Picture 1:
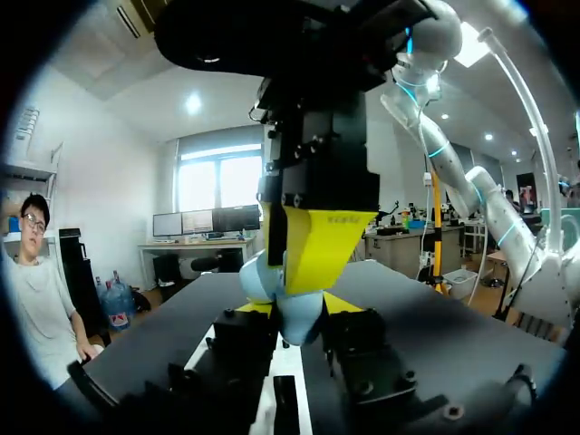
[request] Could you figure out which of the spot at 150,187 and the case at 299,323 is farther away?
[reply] the spot at 150,187
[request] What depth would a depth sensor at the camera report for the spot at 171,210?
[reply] 2.63m
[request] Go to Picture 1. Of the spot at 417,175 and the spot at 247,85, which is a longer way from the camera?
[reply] the spot at 417,175
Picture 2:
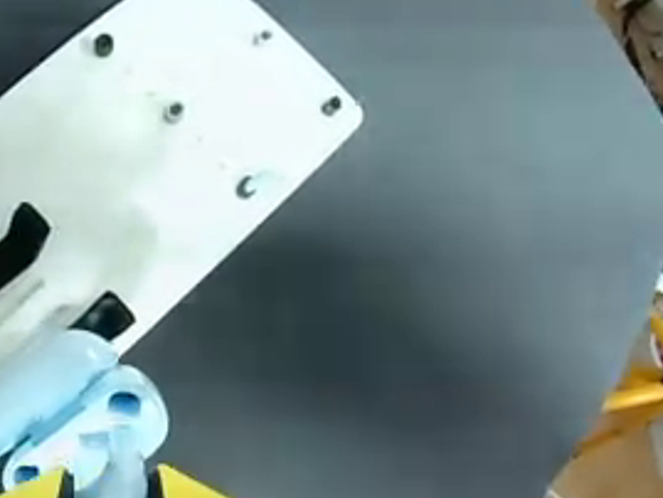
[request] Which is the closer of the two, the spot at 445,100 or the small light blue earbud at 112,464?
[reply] the small light blue earbud at 112,464
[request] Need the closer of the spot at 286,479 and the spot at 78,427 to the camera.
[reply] the spot at 78,427
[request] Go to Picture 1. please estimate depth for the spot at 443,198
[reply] 2.81m
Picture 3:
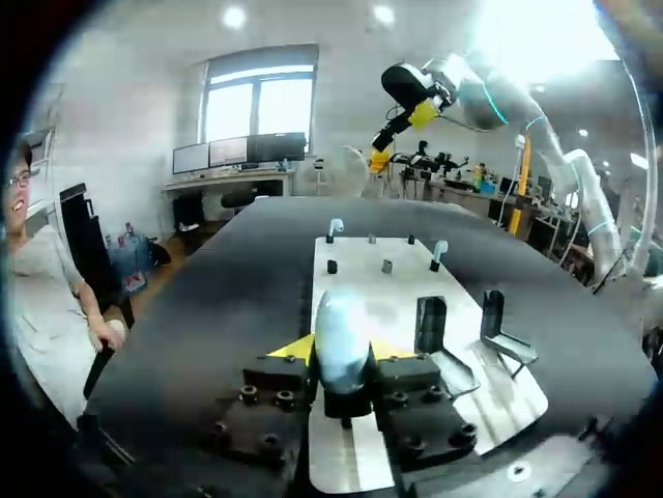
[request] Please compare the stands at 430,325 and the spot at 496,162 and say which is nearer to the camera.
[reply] the stands at 430,325
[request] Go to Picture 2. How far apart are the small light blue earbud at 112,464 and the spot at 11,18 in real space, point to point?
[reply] 0.29m
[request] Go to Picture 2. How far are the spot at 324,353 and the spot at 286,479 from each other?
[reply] 0.08m
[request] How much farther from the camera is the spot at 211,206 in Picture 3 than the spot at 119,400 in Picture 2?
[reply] 2.30m
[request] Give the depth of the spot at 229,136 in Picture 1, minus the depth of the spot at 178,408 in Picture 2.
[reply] 2.48m
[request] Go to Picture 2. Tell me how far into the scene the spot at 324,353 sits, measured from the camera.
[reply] 0.32m
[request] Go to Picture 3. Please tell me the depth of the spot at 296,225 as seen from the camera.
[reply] 0.39m
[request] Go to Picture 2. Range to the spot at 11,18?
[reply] 0.26m
